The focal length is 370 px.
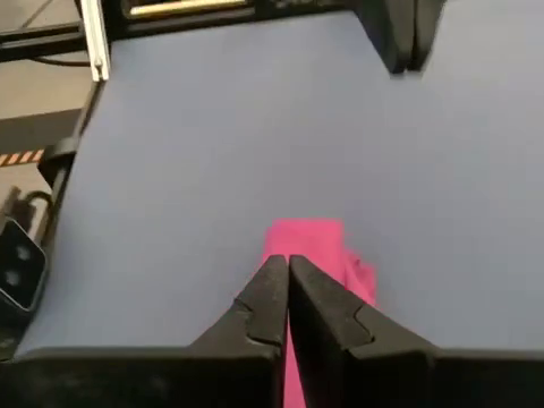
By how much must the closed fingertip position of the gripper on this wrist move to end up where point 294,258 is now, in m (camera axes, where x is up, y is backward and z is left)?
(0.004, 0.008, -0.001)

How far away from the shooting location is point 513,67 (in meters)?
0.37

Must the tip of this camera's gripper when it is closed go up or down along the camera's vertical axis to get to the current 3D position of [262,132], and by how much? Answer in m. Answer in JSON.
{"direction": "up", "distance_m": 0.081}

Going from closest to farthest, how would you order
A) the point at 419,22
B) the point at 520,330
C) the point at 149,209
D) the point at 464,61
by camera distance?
the point at 419,22, the point at 520,330, the point at 149,209, the point at 464,61

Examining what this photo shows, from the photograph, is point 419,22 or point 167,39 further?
point 167,39

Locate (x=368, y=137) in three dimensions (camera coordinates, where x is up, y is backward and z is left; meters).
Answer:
(0.054, -0.303, -0.078)

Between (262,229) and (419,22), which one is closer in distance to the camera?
(419,22)

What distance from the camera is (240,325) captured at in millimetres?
63

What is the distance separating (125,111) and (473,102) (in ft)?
1.06

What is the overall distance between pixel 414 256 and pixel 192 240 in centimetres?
13.6

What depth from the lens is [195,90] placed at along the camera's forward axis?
0.38 metres

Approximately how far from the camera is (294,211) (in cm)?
25.1

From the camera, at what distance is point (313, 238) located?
195mm

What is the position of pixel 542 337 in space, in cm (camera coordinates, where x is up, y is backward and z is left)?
(-6.5, -18.3, -13.1)

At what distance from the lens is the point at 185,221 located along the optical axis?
0.25m

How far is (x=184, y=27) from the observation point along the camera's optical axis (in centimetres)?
50.4

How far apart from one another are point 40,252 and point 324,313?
0.20 meters

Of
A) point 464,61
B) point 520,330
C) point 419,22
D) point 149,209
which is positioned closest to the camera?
point 419,22

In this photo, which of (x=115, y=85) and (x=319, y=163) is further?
(x=115, y=85)

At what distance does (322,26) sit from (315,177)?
0.30 m

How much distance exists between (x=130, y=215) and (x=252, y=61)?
0.25 metres

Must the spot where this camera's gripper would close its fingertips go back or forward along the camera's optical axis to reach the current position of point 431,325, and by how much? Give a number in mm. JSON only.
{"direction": "forward", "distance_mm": 80}

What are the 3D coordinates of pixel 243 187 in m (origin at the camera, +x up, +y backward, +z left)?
(0.012, -0.270, 0.022)

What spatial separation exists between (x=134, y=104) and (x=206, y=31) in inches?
7.55

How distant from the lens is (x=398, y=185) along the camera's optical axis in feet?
0.86

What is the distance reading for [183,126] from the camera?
33.2 centimetres

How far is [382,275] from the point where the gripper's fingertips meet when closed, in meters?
0.12
